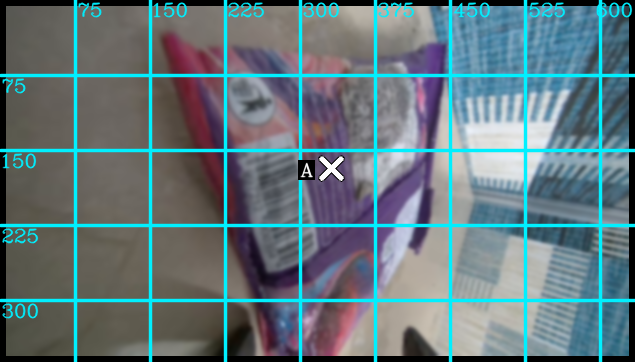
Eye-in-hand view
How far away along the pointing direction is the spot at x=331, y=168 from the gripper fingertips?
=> approximately 1.0 cm
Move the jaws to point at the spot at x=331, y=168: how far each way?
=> 0.2 cm to the right and 6.5 cm up
